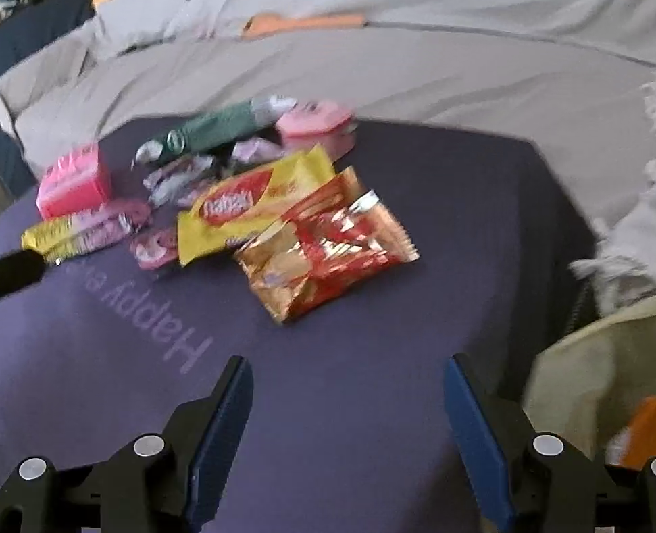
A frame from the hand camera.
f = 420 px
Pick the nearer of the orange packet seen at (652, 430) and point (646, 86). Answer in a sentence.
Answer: Of the orange packet seen at (652, 430) and point (646, 86), the camera is closer to the orange packet seen at (652, 430).
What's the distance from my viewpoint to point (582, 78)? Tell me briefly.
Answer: Looking through the camera, point (582, 78) is about 0.480 metres away.
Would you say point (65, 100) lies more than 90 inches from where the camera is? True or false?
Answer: false
